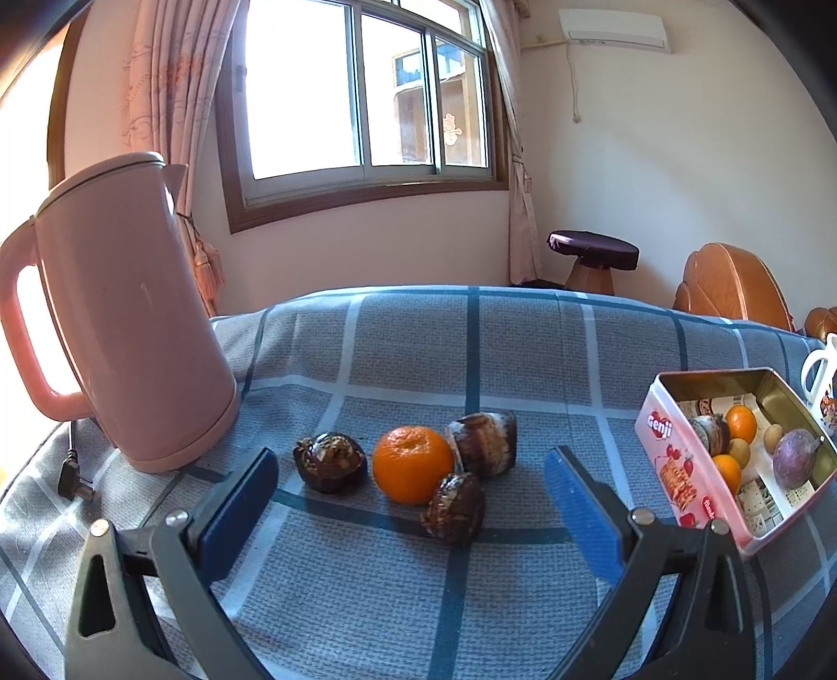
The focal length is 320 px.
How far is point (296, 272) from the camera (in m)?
1.045
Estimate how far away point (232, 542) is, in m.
0.069
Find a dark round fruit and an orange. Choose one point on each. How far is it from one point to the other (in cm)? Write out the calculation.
Dark round fruit: pixel (329, 461), depth ≈ 17.3 cm
Orange: pixel (411, 459), depth ≈ 16.5 cm
Difference in the image plane ≈ 4.7 cm
Depth difference = 17.3 - 16.5 = 0.8 cm
Total distance = sqrt(difference in the image plane^2 + depth difference^2) = sqrt(4.7^2 + 0.8^2) = 4.8 cm
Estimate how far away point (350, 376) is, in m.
0.260
